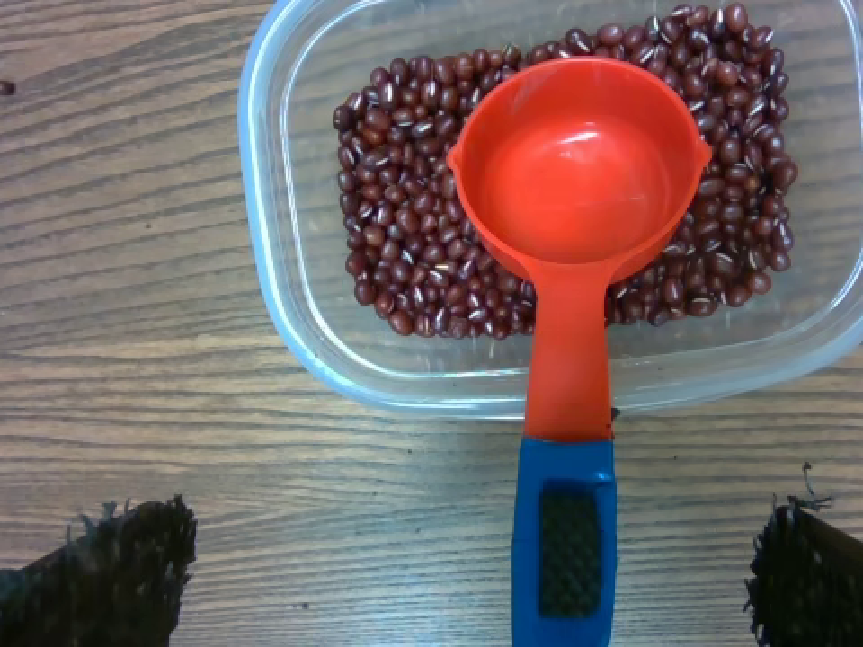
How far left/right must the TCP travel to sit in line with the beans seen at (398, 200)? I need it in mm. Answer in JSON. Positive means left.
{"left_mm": 26}

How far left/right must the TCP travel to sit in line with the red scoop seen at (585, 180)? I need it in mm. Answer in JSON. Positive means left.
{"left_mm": -29}

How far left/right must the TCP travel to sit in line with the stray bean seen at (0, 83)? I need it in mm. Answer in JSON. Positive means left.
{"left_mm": 191}

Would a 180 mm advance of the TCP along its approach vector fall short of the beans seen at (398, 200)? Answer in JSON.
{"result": false}

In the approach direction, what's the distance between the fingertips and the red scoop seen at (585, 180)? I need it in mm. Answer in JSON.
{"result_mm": 98}

